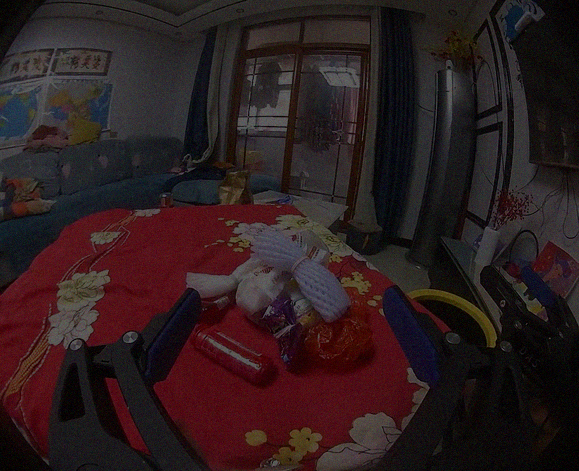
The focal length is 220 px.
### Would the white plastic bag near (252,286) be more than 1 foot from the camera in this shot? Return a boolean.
False

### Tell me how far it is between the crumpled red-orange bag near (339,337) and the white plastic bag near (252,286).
0.4 feet.

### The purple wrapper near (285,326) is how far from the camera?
0.7 feet.

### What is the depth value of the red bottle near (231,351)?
0.7 feet.

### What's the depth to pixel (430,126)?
5.5 feet.

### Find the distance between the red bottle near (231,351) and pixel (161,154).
9.8 feet.

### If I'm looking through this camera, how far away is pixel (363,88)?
6.4 feet.

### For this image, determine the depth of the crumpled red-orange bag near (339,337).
0.7 feet.

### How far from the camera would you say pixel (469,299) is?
2.1 feet.

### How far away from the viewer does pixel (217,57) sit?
7.1 feet.

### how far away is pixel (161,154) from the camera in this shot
8.1 feet.

